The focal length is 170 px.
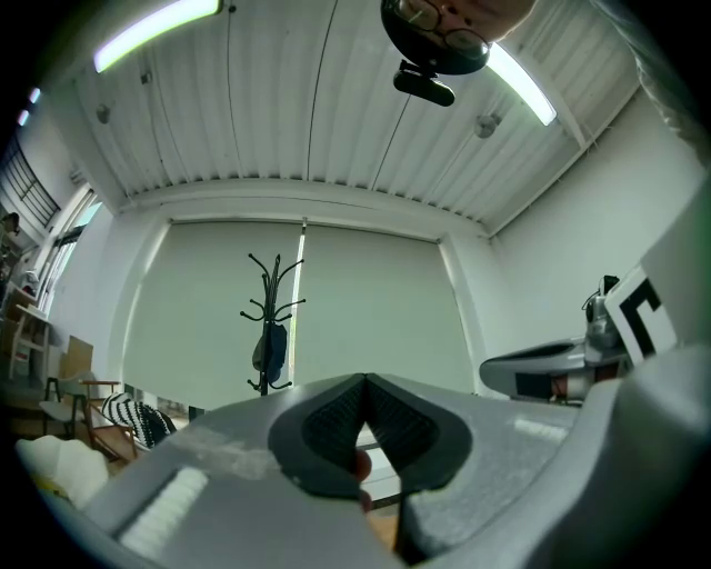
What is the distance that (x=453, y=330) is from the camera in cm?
158.3

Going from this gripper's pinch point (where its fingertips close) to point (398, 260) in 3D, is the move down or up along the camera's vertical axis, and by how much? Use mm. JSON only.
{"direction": "up", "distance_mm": 349}

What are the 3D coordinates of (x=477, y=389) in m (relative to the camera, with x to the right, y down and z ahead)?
(1.190, 1.032, 1.337)

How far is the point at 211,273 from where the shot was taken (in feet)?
4.013

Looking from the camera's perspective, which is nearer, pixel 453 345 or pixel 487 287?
pixel 453 345

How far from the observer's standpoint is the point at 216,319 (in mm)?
1092

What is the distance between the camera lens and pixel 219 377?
931 mm

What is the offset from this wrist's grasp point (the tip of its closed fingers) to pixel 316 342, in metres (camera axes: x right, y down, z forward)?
(-0.341, 0.372, 1.126)

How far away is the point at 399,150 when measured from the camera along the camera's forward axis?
131.9 cm

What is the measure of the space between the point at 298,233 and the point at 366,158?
39.99 inches

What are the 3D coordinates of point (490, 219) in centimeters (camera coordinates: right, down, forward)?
(200.6, -104.7, 208.2)

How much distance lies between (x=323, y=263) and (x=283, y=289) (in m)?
0.435

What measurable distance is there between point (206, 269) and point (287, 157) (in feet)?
4.291

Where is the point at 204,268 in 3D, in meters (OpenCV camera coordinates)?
(-1.427, -0.179, 1.224)

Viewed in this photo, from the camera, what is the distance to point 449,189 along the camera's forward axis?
170.4 centimetres

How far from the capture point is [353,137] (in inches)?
47.09

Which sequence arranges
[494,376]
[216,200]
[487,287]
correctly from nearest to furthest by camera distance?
[494,376], [216,200], [487,287]

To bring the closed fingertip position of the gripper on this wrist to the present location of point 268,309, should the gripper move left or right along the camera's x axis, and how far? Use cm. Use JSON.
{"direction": "left", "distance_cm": 45.6}

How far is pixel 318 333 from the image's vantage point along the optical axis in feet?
4.161

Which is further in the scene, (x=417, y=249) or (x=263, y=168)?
(x=417, y=249)

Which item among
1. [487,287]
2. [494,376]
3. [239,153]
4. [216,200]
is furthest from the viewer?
[487,287]

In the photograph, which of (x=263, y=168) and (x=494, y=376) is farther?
(x=263, y=168)

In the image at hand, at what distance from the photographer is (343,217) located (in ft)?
5.642

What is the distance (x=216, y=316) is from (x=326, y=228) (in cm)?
134.0

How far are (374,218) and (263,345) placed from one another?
5.371ft

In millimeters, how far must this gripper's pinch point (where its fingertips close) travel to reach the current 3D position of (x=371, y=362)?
1283

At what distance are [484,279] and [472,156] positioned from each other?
141.4cm
